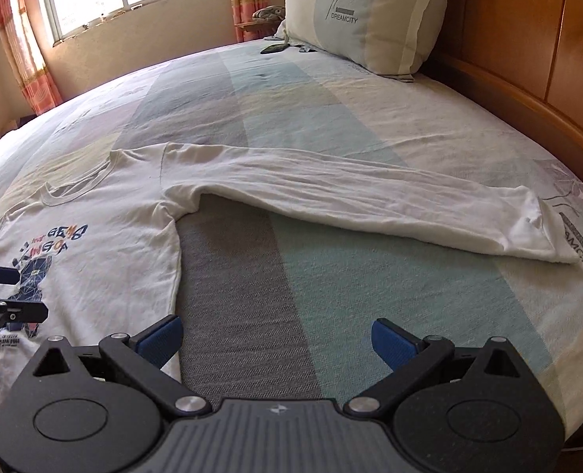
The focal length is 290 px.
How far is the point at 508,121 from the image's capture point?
1.399 feet

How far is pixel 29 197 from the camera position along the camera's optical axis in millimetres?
376

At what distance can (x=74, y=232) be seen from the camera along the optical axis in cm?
29.2

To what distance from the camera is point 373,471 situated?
0.120 ft

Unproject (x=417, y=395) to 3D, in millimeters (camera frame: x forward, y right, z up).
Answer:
(55, 29, -36)

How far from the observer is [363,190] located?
0.290 m

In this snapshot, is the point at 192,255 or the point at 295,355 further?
the point at 192,255

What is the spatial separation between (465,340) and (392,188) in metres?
0.168

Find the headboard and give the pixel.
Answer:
(525, 47)

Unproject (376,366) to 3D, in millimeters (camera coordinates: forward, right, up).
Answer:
(172, 56, -83)

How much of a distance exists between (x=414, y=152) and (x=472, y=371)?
12.91 inches

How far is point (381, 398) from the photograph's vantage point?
5.8cm

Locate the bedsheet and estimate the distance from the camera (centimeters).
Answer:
(328, 110), 44.5 centimeters

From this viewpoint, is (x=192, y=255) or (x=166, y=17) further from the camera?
(x=166, y=17)

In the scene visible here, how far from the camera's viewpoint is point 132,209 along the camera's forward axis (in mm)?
296

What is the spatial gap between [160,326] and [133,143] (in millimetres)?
443

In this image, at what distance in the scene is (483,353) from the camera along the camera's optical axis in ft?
0.229

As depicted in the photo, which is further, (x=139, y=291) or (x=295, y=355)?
(x=139, y=291)

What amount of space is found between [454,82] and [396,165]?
437 mm
